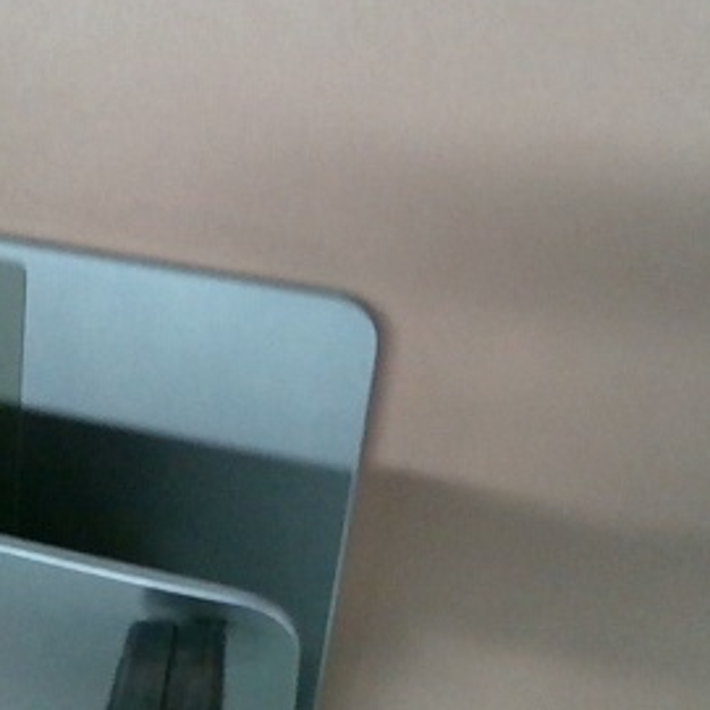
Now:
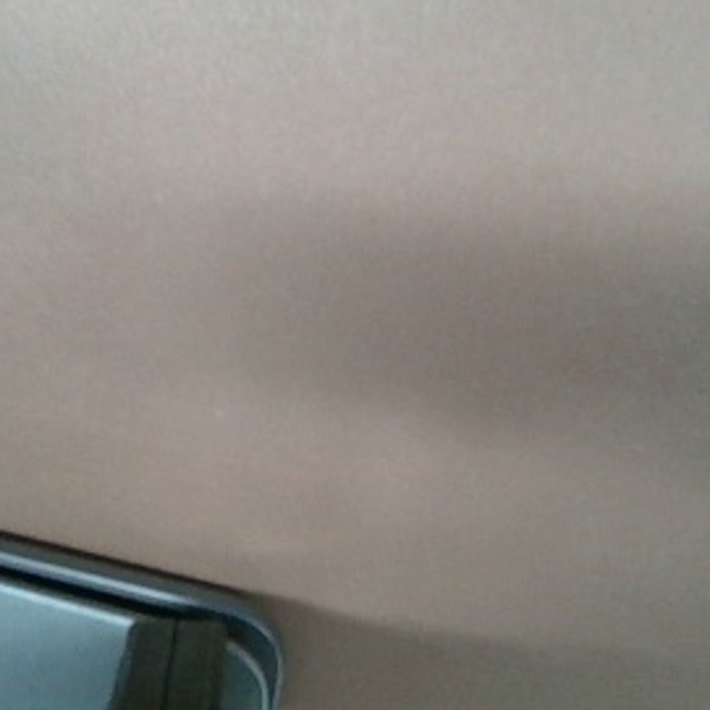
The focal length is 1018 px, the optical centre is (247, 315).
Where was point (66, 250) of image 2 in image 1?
[204, 43]
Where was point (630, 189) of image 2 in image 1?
out of view
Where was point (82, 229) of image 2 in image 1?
[216, 26]
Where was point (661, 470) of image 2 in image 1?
[649, 178]
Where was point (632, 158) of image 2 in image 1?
out of view
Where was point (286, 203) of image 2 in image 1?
out of view
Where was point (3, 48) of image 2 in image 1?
out of view
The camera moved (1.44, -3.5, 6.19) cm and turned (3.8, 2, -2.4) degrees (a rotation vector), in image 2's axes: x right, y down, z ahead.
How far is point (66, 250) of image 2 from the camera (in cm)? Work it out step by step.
Match in image 1: (204, 43)
Lens distortion: small
Without the rotation = (204, 43) rotated by (-3.8, -2, 2.4) degrees = (179, 111)
Disparity in y = 111 - 250 = -139 px
Pixels from centre = 111 - 315 = -204 px
Depth = (focal length * move down - pixels from centre * move ahead) / disparity = (1018 * (-3.5) - (-204) * 6.19) / (-139) = (-3563 - (-1262.76)) / (-139) = -2300.24 / (-139) = 16.5 cm
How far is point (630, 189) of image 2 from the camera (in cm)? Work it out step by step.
Match in image 1: out of view, so can't triangulate
Depth by eye ~ 14.9 cm
